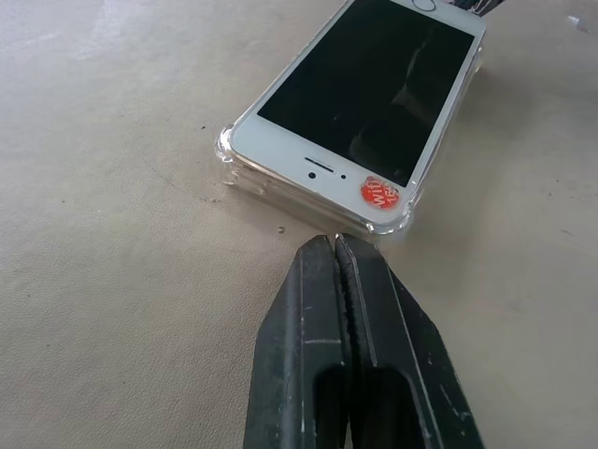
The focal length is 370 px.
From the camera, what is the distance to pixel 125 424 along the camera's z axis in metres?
0.076

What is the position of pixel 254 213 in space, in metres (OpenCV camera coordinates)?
(-0.013, -0.003, 0.109)

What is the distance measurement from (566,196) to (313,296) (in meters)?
0.108

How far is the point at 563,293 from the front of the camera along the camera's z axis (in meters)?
0.106

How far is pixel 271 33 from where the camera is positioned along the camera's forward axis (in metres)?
0.159

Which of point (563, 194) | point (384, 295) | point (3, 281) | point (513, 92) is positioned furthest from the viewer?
point (513, 92)

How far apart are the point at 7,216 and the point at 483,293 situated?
5.24 inches

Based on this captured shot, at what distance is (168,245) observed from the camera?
0.100m

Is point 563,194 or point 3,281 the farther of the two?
point 563,194

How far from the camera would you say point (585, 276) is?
0.360 ft

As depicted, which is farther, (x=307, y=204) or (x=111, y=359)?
(x=307, y=204)

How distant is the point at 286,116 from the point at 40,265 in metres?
0.081

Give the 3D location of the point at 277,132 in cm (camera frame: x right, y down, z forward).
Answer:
(-0.7, -2.9, 11.4)

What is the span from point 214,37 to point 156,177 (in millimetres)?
77

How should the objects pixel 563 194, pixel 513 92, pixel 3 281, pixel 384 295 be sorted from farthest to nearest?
pixel 513 92 → pixel 563 194 → pixel 3 281 → pixel 384 295

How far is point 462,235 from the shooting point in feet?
0.373

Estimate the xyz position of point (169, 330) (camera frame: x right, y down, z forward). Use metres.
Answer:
(-0.031, 0.026, 0.088)

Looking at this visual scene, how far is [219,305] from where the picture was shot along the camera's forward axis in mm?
93

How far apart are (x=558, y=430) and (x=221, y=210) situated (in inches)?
3.99

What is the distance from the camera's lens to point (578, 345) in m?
0.097

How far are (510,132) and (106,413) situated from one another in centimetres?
16.0

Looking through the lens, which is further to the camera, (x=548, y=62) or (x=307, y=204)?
(x=548, y=62)

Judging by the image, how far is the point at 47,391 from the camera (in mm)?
79
